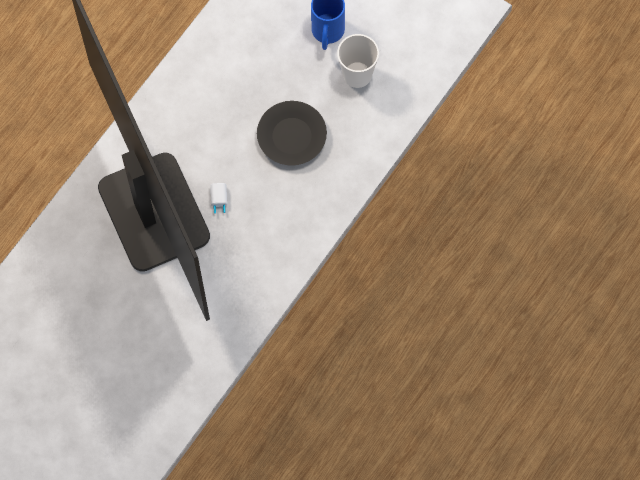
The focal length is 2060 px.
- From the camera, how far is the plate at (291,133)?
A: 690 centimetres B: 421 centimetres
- B
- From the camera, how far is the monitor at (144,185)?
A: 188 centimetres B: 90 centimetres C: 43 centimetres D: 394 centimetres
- D
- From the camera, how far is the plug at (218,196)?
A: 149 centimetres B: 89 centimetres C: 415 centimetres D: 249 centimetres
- C
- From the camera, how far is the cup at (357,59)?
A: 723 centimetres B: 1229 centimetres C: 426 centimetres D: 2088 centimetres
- C
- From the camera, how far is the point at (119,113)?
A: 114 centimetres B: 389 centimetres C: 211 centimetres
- B
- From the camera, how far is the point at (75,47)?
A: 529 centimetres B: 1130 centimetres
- A
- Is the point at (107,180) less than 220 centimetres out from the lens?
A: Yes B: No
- B
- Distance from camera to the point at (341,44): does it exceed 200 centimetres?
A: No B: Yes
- B
